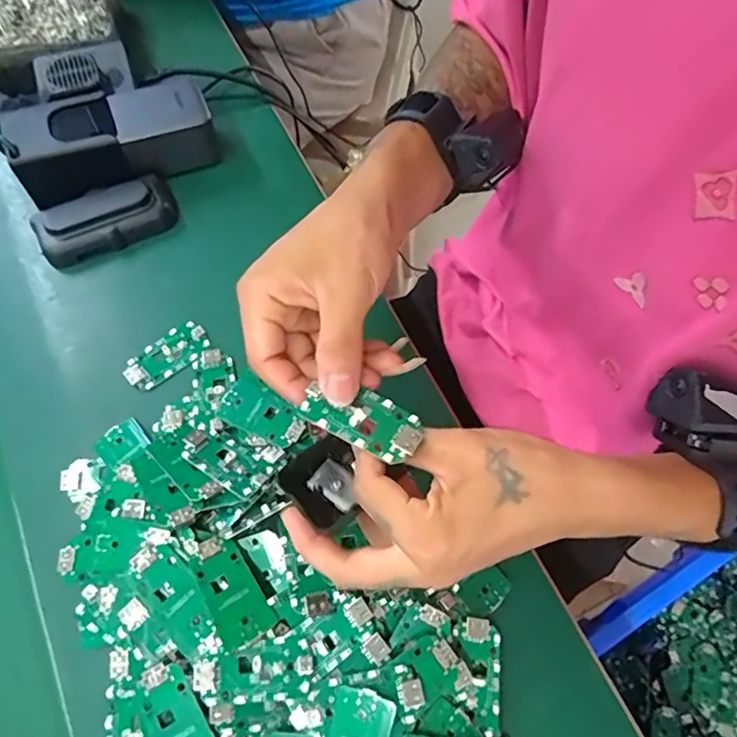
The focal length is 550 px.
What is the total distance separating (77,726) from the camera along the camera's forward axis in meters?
0.319

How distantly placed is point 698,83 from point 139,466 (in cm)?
36.5

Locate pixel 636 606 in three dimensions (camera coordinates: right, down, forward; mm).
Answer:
(278, 246, 570)

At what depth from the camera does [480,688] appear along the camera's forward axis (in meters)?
0.324

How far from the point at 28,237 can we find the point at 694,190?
477 mm

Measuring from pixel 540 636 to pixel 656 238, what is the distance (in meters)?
0.246

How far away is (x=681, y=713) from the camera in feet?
2.026

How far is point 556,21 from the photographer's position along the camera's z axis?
278mm

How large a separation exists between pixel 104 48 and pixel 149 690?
0.504 m

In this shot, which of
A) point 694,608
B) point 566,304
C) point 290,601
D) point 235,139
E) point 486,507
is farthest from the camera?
point 694,608

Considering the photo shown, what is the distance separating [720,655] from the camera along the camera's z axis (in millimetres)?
632

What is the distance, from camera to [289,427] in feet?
1.219

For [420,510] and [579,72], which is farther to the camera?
[579,72]

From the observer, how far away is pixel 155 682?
304 mm

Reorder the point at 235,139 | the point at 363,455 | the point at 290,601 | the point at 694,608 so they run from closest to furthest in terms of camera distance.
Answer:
the point at 363,455, the point at 290,601, the point at 235,139, the point at 694,608

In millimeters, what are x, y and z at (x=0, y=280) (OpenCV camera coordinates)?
(-294, -70, 440)

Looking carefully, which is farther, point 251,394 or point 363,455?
point 251,394

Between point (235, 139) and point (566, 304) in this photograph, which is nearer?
point (566, 304)

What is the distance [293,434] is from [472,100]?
0.257m

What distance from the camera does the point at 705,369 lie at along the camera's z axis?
292mm

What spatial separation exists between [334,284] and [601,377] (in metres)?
0.223

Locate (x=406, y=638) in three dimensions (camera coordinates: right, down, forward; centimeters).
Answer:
(2.2, 15.7, 32.0)

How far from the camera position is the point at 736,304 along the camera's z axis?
25.3cm
